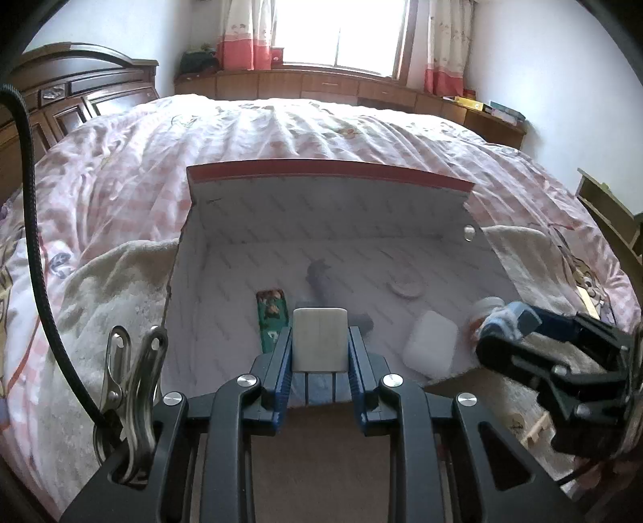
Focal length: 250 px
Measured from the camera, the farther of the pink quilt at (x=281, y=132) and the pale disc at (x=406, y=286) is the pink quilt.
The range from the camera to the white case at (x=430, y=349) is 17.0 centimeters.
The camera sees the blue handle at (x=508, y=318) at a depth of 10.5 centimeters.
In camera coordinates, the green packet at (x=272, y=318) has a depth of 18.2 centimeters.
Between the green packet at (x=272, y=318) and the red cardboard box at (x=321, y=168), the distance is 12.5 centimeters.
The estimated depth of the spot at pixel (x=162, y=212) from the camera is 26.0 centimeters.
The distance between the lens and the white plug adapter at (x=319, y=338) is 10.6 centimeters.
